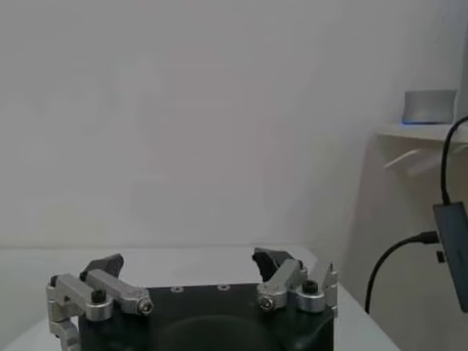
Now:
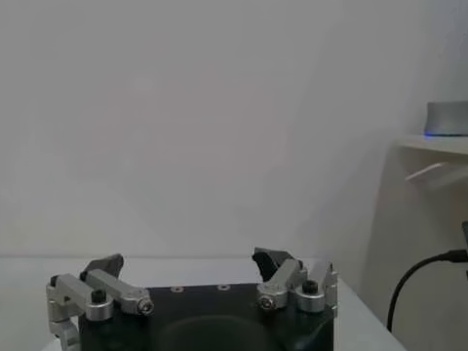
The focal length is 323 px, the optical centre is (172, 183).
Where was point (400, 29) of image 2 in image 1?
[378, 20]
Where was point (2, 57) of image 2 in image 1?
out of view
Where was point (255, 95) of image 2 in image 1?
[239, 84]
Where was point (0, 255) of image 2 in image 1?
out of view
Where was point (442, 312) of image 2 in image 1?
[418, 294]
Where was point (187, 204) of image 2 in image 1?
[173, 193]
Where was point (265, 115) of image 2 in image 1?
[249, 104]
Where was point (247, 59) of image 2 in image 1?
[231, 49]
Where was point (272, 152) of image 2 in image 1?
[256, 141]
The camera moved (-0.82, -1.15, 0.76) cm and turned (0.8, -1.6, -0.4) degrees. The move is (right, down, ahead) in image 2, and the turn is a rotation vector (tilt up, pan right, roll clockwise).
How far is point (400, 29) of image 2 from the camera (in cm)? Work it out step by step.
In image 1: (378, 20)
Lens distortion: small
Corrected for the turn = (378, 20) rotated by (-0.8, 1.6, 0.4) degrees = (391, 24)
Shift in x = 391 - 400 = -9 px, too small to triangulate
Estimated depth ≈ 48.0 cm
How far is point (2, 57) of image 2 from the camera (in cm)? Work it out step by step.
In image 1: out of view, so can't triangulate
Estimated depth ≈ 54.2 cm
